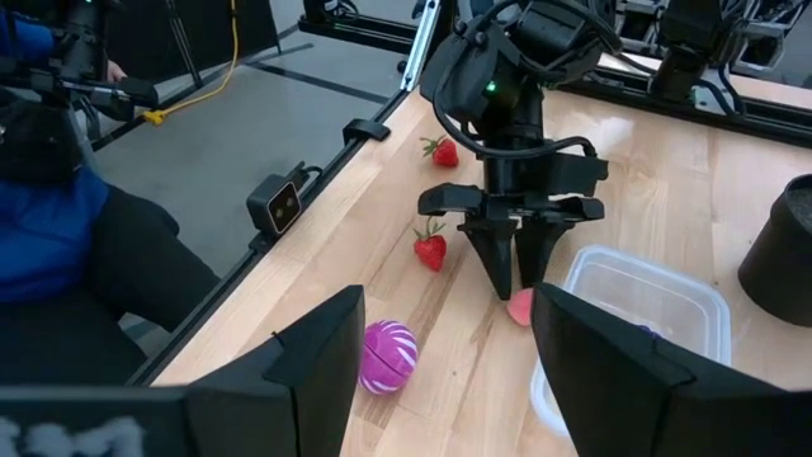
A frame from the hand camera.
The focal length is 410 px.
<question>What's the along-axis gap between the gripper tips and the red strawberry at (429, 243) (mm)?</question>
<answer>The red strawberry at (429, 243): 270 mm.</answer>
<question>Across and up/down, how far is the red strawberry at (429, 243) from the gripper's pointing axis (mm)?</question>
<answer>Move 10 mm to the right and 95 mm down.</answer>
